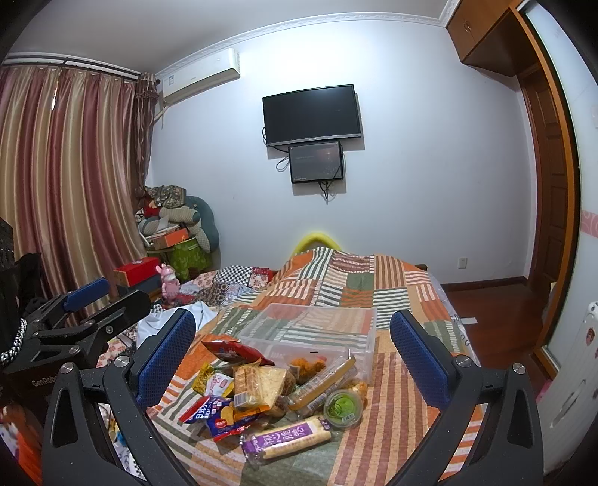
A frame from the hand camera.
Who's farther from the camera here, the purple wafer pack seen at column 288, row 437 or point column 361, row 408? point column 361, row 408
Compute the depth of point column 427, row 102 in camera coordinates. 51.2 in
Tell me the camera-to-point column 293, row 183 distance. 68.8 in
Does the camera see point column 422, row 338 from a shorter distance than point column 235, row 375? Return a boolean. true
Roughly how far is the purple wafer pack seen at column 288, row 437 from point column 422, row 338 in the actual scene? 9.8 in
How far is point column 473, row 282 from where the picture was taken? 61.5 in
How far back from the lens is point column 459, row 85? 45.5 in
